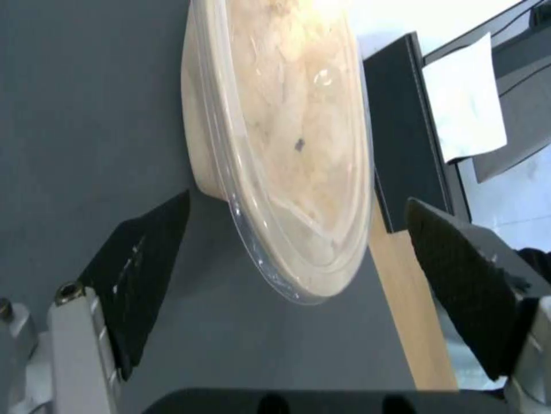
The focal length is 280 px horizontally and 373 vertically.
Input: Find which of point (235, 295) and point (399, 61) lies farther from the camera.
Output: The farther one is point (399, 61).
Input: Find which of point (168, 361) and point (540, 48) lies farther from the camera.
Output: The farther one is point (540, 48).
Input: Find which of point (453, 68) and point (62, 93) lies farther from the camera.
Output: The farther one is point (453, 68).
Input: Given 0.13 meters, is point (266, 236) nearer the camera than that? Write 1 for yes and 0 for no.
Output: 1
Input: What is the true 3D distance from point (62, 93) to point (168, 361)?
Output: approx 0.090 meters
